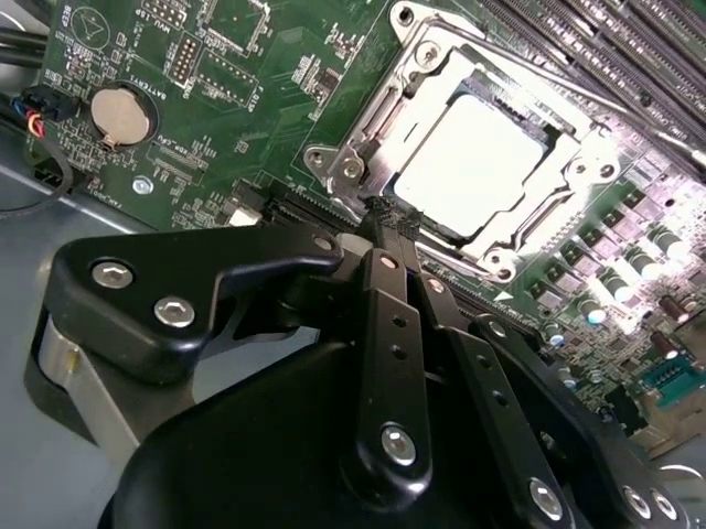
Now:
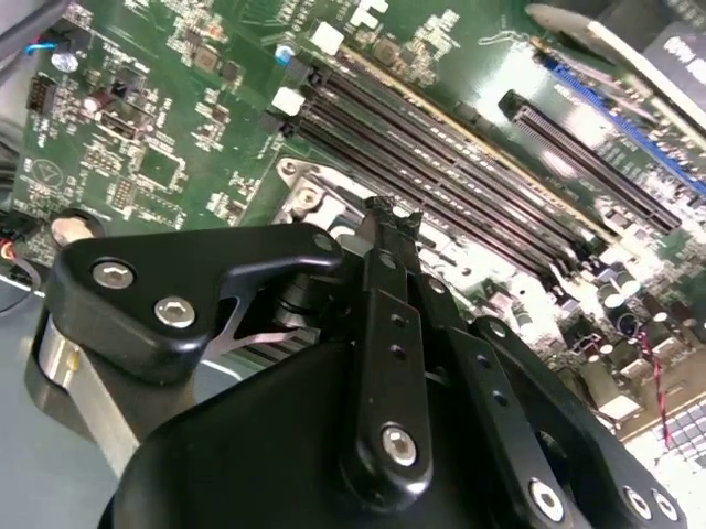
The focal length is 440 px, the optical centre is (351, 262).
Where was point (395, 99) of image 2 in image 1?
out of view
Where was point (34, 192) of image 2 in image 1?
[72, 57]
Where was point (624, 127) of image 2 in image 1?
out of view
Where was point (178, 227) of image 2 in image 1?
[251, 109]
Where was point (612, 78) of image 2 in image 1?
out of view
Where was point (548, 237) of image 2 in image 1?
out of view
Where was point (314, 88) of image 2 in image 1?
out of view
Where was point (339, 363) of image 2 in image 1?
on the gripper
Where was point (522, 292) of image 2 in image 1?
[670, 203]
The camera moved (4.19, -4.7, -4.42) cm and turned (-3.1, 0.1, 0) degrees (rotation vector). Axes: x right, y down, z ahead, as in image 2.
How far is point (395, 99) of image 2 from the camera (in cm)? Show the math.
Match in image 1: out of view, so can't triangulate
Depth ≈ 15.6 cm
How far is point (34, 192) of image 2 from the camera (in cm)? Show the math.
Match in image 1: (72, 57)
Lens distortion: small
With the camera's turn undone = (72, 57) rotated by (3.1, -0.1, 0) degrees = (63, 27)
Shift in y = 27 - 192 = -165 px
Pixels from centre = 27 - 262 = -235 px
Depth = (focal length · move down - pixels from centre · move ahead) / shift = (440 · (-4.7) - (-235) · (-4.42)) / (-165) = (-2068 - 1038.7) / (-165) = -3106.7 / (-165) = 18.8 cm
